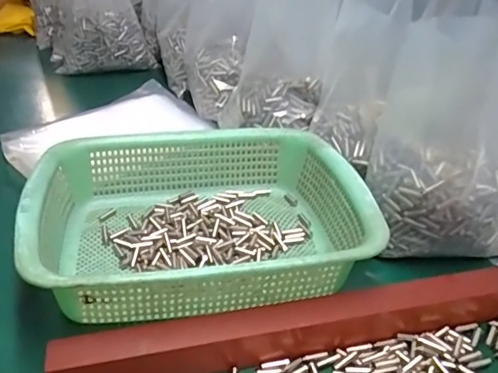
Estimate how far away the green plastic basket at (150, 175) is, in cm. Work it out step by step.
Edge pixels: (12, 250), (387, 224)
Real span ≈ 35.0 cm
Span in the image = √((387 − 12)² + (250 − 224)²) = 376 px
Focal length ≈ 480 px
Depth = focal length × real span ÷ span in the image = 480 × 35.0 ÷ 376 = 44.7 cm
